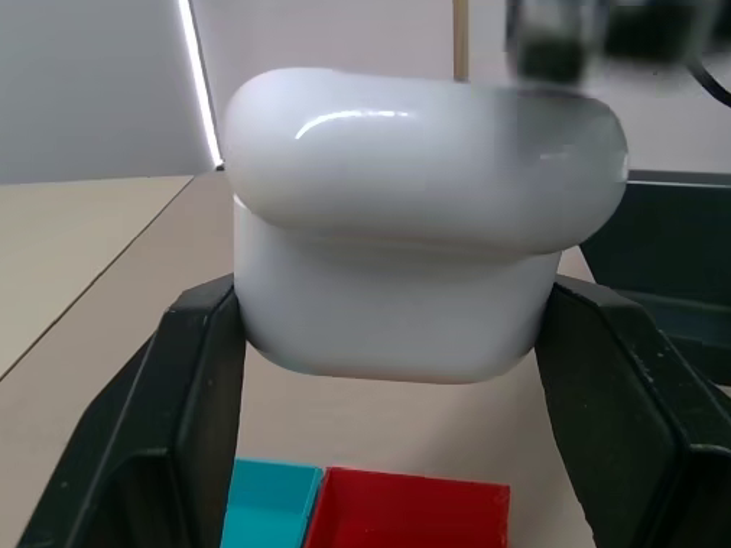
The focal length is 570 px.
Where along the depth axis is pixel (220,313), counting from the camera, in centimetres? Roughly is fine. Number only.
8
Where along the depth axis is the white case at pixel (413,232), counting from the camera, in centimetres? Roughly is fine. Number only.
7
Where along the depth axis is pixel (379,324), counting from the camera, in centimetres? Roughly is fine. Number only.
9
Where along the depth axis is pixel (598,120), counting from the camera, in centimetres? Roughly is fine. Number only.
7
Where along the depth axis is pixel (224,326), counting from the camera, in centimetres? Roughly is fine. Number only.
8
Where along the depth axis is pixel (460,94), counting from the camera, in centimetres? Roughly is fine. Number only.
7
